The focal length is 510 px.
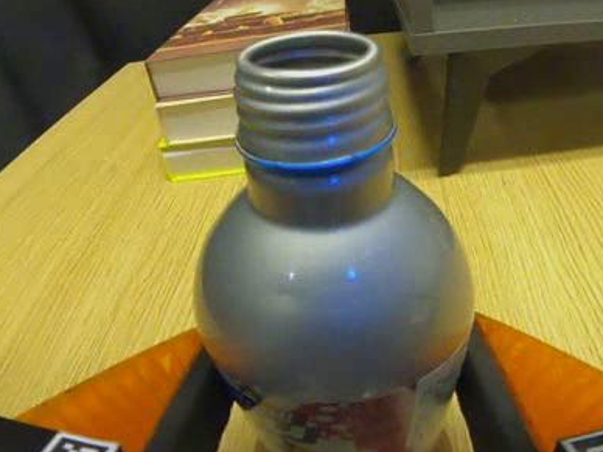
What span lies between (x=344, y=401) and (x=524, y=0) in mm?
340

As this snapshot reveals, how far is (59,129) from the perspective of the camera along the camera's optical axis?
58.5 centimetres

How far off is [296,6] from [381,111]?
0.40 m

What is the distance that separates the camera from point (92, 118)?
1.968 feet

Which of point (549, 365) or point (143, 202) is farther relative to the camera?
point (143, 202)

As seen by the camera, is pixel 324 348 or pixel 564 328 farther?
pixel 564 328

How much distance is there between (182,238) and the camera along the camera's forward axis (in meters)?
0.39

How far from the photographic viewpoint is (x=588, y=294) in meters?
0.25

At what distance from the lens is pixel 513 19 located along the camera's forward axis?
10.83 inches

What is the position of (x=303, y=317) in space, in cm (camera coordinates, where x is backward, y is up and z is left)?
(-10.1, -2.2, 0.0)

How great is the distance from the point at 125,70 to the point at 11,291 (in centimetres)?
53.0

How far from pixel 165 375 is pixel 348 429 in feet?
0.16

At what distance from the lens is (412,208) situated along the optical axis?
0.11 metres

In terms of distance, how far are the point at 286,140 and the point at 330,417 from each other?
0.251 feet

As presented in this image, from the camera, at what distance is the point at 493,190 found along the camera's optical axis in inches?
13.62

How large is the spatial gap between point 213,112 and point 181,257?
0.14m

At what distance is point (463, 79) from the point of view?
1.059 ft

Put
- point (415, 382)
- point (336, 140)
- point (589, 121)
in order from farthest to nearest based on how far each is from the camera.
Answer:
point (589, 121), point (415, 382), point (336, 140)

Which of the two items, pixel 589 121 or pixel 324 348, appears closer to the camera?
pixel 324 348

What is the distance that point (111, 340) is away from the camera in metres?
0.30

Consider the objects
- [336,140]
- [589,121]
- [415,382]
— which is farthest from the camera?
[589,121]

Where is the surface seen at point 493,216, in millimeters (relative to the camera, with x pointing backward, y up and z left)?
(-326, 3, -131)

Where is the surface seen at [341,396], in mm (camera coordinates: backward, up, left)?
(-107, -45, -8)
